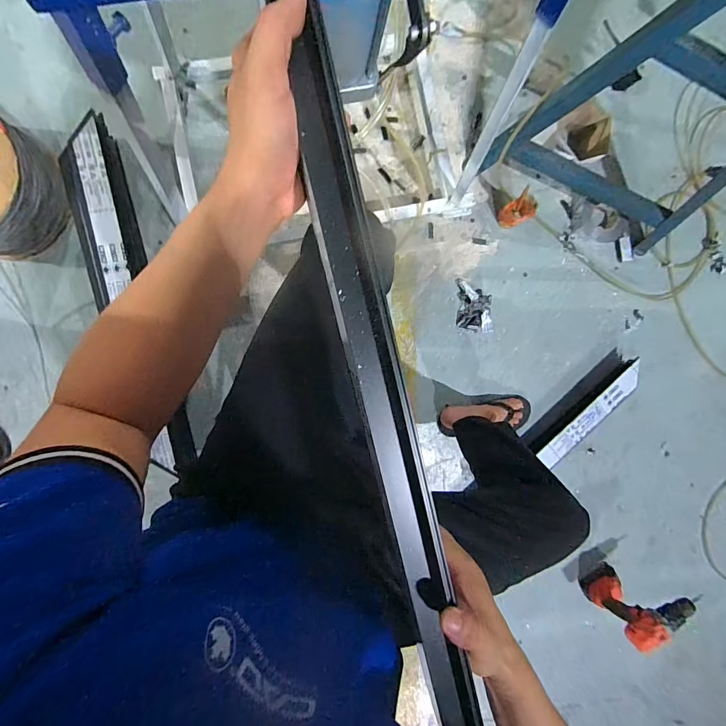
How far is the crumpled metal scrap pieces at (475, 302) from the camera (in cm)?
107.4
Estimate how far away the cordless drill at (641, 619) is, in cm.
109.6
